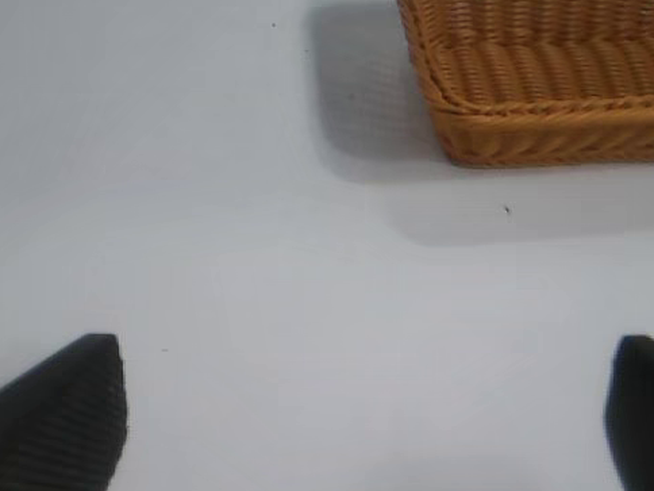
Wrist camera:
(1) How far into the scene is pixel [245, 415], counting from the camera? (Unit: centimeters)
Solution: about 34.1 cm
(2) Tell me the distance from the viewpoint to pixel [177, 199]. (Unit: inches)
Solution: about 16.2 in
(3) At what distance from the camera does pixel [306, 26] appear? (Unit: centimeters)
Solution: about 50.9 cm
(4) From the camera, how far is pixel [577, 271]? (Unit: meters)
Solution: about 0.389 m
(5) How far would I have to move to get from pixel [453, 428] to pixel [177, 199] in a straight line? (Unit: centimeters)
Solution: about 20.2 cm
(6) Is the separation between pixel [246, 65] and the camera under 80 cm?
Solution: yes
